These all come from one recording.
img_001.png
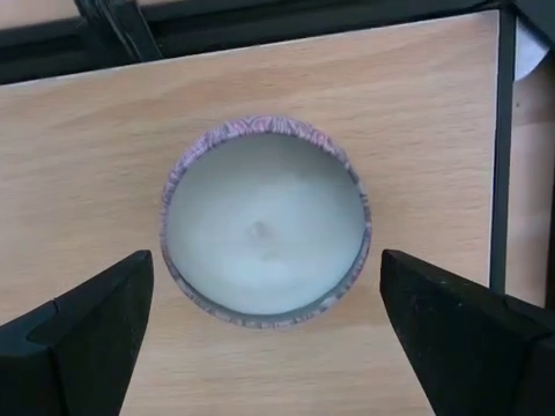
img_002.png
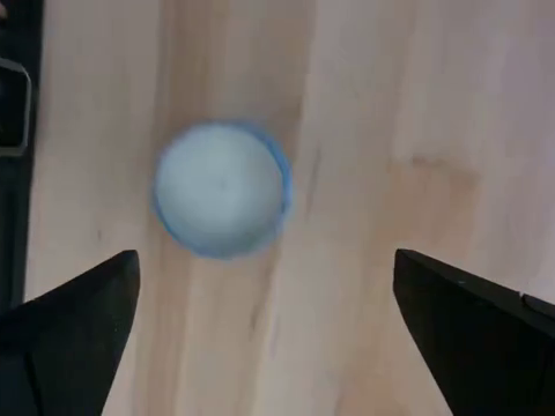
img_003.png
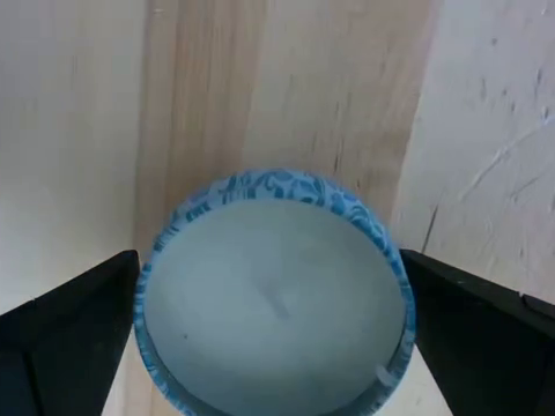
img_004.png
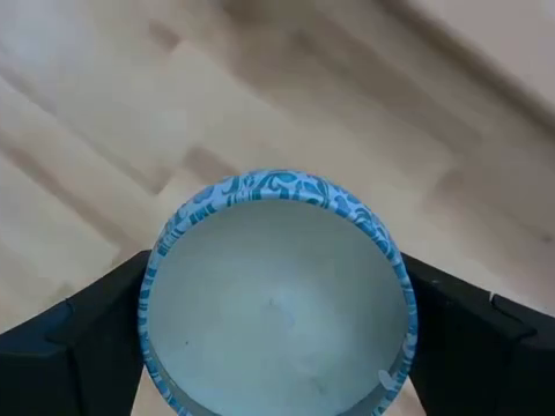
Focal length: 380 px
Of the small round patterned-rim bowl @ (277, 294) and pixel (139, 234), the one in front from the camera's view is the small round patterned-rim bowl @ (277, 294).
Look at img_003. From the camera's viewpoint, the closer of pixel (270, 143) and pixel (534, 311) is pixel (534, 311).
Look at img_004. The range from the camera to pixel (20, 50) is 22.8 centimeters.
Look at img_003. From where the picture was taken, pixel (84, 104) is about 10.1 centimeters away.
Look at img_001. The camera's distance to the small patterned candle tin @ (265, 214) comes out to 11.3 centimeters.
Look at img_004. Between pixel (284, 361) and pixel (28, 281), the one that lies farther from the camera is pixel (28, 281).
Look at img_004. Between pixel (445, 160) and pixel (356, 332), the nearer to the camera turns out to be pixel (356, 332).
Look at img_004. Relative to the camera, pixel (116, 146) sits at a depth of 23.4 centimeters.
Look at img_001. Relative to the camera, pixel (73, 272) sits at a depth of 14.1 centimeters.
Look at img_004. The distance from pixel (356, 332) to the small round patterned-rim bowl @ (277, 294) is 2.1 centimeters.
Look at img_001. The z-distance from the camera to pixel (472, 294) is 8.0 centimeters.
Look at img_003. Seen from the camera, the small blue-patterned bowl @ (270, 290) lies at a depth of 9.1 centimeters.
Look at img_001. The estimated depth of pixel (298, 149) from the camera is 10.9 centimeters.
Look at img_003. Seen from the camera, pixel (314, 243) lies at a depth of 8.8 centimeters.
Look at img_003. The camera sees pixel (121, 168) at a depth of 10.4 centimeters.
